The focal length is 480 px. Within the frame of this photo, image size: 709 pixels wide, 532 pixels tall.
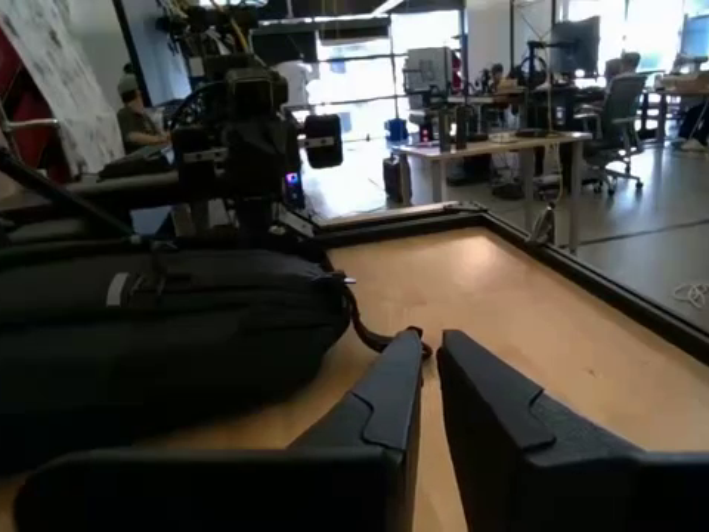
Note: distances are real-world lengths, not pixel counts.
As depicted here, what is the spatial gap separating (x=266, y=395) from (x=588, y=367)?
0.27 m

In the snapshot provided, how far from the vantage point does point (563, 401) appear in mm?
355

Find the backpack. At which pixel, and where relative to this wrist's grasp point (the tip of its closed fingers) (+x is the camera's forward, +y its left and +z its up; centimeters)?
(115, 333), offset (23.5, 18.3, -2.8)

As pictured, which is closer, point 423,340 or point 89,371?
point 89,371

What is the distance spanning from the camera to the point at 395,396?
0.238 feet

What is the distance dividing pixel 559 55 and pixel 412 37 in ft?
5.93

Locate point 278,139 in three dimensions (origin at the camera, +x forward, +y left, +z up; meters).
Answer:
(0.501, 0.078, 0.130)

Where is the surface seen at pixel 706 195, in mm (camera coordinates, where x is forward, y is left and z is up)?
(3755, -2902, 578)

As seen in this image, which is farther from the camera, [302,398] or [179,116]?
[179,116]

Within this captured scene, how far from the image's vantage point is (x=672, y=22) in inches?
173.98

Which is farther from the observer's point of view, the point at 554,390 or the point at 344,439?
the point at 554,390

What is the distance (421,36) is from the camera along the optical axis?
4774 millimetres

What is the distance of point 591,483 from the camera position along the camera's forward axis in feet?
0.13

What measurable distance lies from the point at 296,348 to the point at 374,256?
0.35m

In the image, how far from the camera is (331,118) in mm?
568

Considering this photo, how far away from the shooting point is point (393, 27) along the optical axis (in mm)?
4767

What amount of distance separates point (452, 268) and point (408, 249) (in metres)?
0.10

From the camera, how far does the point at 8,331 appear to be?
333 millimetres
